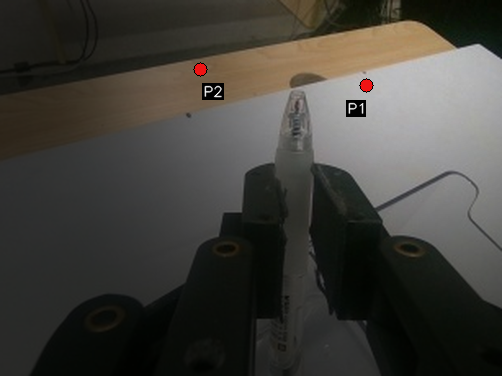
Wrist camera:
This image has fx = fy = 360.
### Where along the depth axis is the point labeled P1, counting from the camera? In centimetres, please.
36.8 cm.

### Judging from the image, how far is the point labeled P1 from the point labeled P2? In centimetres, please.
17.8 cm.

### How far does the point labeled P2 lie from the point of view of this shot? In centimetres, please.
38.3 cm.

